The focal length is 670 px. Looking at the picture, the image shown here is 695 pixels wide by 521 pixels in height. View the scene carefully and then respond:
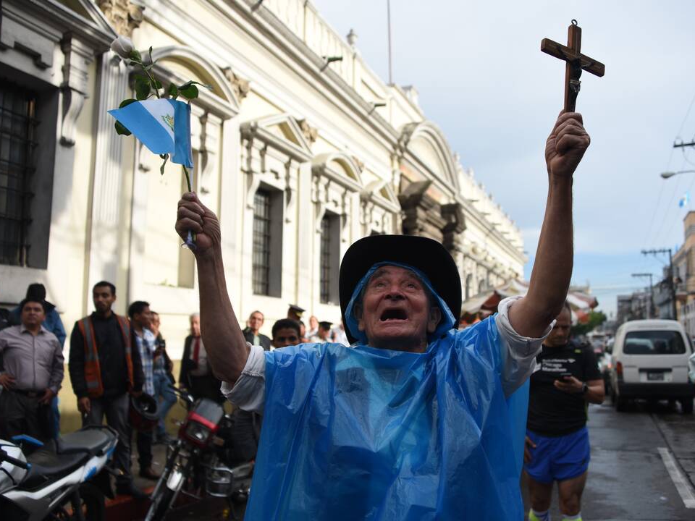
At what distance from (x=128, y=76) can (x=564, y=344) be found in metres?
7.10

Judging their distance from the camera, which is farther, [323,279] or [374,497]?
[323,279]

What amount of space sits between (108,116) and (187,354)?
3.36 meters

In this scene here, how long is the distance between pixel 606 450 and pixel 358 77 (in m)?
11.7

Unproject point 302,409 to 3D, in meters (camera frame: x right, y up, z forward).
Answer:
(-0.15, -0.49, 2.21)

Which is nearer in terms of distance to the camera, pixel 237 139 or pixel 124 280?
pixel 124 280

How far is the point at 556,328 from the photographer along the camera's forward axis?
514 centimetres

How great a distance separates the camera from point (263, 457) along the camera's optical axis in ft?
7.23

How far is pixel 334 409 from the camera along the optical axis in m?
2.18

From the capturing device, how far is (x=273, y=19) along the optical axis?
42.9 feet

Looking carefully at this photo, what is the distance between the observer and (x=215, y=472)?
18.8 feet

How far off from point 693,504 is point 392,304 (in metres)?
5.90

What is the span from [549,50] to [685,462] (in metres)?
8.57

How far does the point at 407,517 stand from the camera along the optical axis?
1942 mm

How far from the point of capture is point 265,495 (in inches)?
84.7

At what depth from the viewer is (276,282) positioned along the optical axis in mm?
13851

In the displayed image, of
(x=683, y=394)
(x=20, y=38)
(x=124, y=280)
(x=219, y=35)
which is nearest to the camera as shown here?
(x=20, y=38)

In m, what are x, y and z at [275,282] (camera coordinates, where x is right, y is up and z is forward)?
(-1.48, -0.45, 13.87)

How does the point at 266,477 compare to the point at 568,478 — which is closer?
the point at 266,477

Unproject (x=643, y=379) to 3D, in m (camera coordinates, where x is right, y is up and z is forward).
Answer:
(6.39, -2.58, 14.59)

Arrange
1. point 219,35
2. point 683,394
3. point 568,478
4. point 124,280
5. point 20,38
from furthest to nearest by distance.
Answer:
point 683,394
point 219,35
point 124,280
point 20,38
point 568,478

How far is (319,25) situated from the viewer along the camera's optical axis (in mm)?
15671

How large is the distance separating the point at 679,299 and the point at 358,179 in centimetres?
6467
